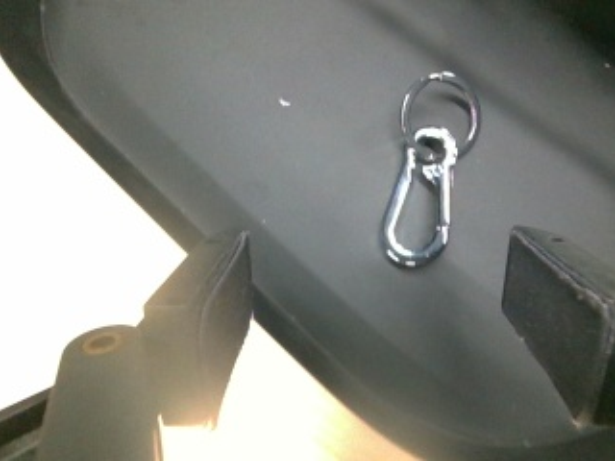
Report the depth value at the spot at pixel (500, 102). 146 mm
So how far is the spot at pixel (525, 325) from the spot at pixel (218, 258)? 68 mm
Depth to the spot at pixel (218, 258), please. 86 mm
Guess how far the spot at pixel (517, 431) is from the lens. 132 mm
